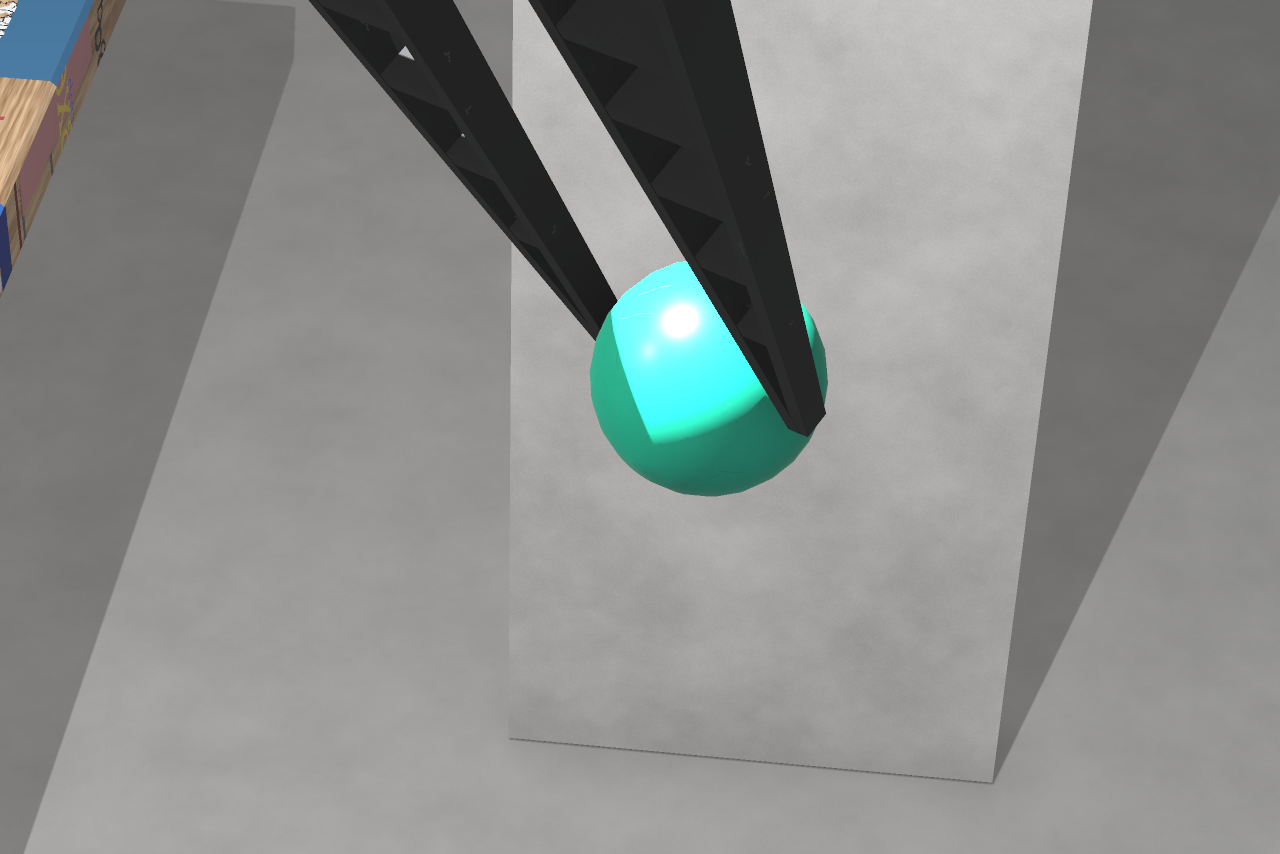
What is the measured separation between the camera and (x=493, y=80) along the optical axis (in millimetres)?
542

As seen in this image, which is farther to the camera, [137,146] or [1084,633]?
[137,146]

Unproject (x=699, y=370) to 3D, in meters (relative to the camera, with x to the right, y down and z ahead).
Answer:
(0.010, -0.009, 0.556)

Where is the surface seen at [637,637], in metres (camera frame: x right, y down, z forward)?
(-0.001, 0.106, 1.735)

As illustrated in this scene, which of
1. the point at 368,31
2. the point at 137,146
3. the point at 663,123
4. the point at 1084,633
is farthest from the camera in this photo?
the point at 137,146

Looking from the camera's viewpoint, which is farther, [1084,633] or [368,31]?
[1084,633]

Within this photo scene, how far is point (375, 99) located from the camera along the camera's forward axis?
2.264 meters

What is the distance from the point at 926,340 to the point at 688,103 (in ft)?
3.715

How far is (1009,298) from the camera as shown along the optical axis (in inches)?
62.27

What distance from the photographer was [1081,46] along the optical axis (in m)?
1.494

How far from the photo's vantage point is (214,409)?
2.002m

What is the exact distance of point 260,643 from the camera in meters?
1.845

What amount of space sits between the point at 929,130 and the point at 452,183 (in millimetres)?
706

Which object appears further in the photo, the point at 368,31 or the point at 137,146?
the point at 137,146

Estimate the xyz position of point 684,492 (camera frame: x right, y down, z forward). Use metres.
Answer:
(0.007, 0.011, 0.572)

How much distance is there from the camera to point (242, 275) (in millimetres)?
2106

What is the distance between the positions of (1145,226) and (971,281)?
2.043 feet

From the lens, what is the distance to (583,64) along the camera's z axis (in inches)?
19.34

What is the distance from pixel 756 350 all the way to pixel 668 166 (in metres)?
0.044

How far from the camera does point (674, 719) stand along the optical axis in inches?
69.60

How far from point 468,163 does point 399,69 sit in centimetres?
2.0

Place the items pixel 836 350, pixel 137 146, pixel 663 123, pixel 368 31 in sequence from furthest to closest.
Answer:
1. pixel 137 146
2. pixel 836 350
3. pixel 368 31
4. pixel 663 123

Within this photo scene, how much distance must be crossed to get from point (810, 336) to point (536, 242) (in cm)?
4.8
